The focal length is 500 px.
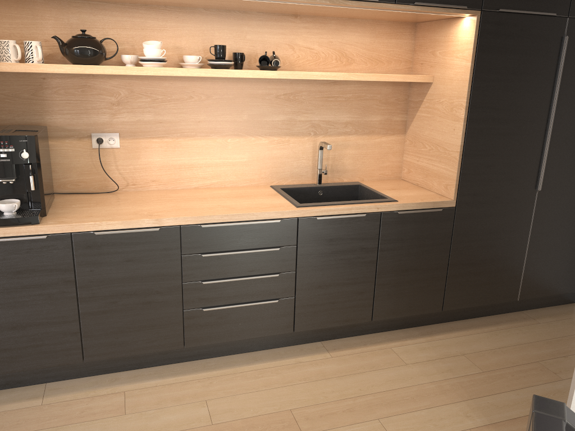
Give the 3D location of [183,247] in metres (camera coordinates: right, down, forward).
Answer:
(-0.52, 0.16, 2.51)

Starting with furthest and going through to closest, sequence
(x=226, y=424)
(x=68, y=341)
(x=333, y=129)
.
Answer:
(x=333, y=129)
(x=68, y=341)
(x=226, y=424)

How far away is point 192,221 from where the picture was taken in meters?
2.48

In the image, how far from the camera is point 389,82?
3.26 m

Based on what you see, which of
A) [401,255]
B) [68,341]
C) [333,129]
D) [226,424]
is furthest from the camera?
[333,129]

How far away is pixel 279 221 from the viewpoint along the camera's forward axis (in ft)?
8.60

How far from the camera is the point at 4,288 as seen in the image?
229 centimetres

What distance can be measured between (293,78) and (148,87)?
816 mm

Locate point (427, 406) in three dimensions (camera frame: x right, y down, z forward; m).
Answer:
(0.69, 0.94, 2.44)

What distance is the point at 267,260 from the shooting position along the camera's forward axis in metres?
2.68

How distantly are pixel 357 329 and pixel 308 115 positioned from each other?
4.49ft

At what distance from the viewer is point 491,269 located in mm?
3202

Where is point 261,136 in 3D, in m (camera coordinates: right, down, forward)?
(-0.16, -0.49, 3.09)

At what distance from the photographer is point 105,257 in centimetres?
240

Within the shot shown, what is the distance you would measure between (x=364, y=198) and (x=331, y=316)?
31.4 inches

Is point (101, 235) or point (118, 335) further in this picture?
point (118, 335)

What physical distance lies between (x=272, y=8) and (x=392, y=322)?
1987 mm

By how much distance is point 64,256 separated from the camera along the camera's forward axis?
2333 millimetres

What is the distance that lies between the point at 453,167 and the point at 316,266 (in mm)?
1004

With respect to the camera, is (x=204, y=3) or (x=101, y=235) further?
(x=204, y=3)

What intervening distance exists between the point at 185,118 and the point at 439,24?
1611 millimetres

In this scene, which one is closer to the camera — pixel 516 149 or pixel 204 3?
pixel 204 3

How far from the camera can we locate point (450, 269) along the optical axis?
3093 mm
